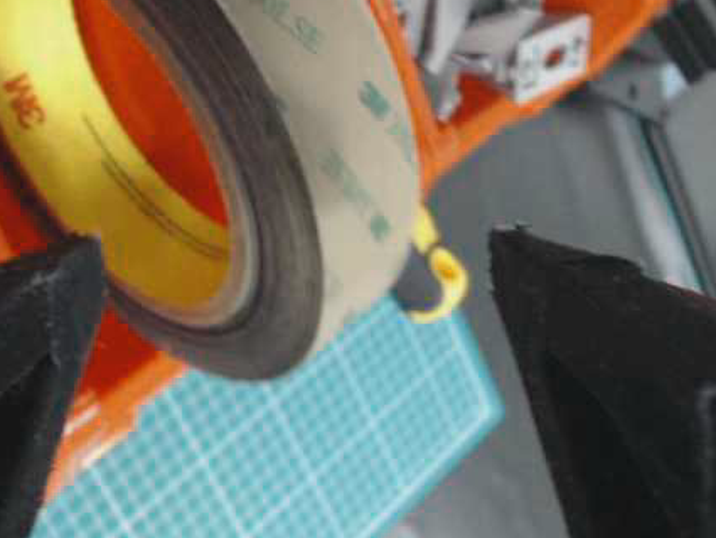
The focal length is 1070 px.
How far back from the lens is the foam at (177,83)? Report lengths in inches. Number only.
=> 6.9
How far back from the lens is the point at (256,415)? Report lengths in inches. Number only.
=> 21.8
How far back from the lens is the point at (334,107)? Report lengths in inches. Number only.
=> 6.6
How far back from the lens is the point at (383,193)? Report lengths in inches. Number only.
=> 7.1
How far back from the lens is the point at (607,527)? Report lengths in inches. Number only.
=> 5.1
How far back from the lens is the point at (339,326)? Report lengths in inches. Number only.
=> 7.6
